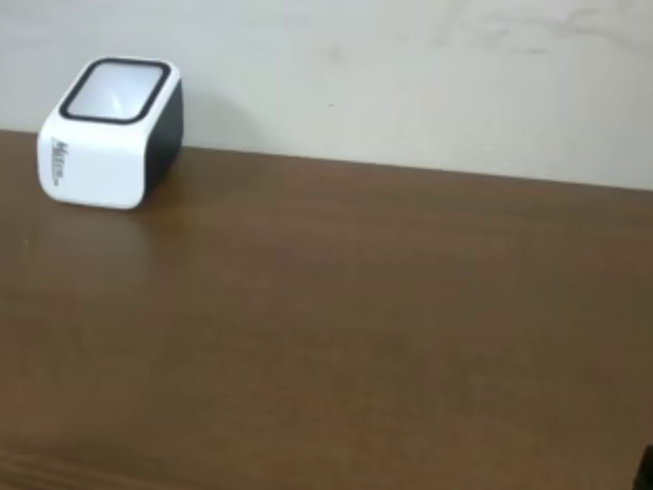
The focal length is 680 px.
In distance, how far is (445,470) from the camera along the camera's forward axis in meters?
0.33

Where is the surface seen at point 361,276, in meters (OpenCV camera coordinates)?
(0.024, 0.021, 0.472)

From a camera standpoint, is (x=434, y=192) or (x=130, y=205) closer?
(x=130, y=205)

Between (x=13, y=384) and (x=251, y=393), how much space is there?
0.421 feet

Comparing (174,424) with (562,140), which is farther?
(562,140)

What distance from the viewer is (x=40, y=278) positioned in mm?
449

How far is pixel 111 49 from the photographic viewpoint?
0.62 m

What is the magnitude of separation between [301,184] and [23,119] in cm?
30.3

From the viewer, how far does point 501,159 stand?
2.050 feet

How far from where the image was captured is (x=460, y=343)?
1.359ft

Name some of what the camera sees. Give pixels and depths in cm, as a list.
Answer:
- back wall [476,21]: 56.5 cm
- scanner [111,132]: 51.6 cm

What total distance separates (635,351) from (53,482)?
13.09 inches

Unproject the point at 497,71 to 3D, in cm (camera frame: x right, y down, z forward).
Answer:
(14.7, -14.9, 58.3)

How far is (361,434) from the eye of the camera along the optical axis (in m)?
0.34

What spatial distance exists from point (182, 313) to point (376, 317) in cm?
12.2

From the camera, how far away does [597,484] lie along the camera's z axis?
0.32 meters

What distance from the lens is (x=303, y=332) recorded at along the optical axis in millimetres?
414

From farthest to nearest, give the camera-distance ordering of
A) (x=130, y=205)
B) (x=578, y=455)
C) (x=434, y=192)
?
(x=434, y=192)
(x=130, y=205)
(x=578, y=455)
